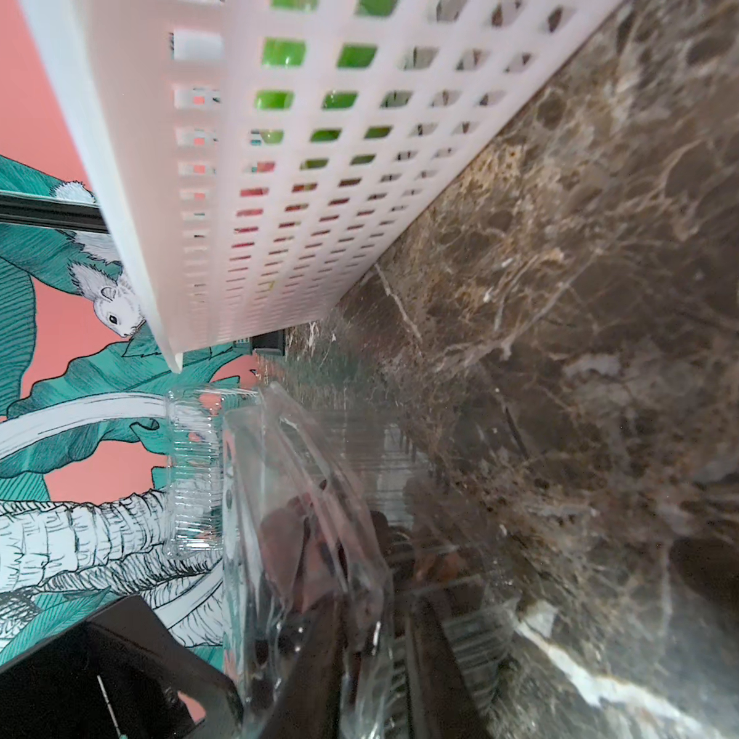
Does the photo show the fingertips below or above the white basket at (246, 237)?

below

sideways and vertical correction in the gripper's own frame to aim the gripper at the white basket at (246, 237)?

left: 4.0 centimeters / up: 6.7 centimeters

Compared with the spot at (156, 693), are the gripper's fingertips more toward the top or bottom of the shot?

top

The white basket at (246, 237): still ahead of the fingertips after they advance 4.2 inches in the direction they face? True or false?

false

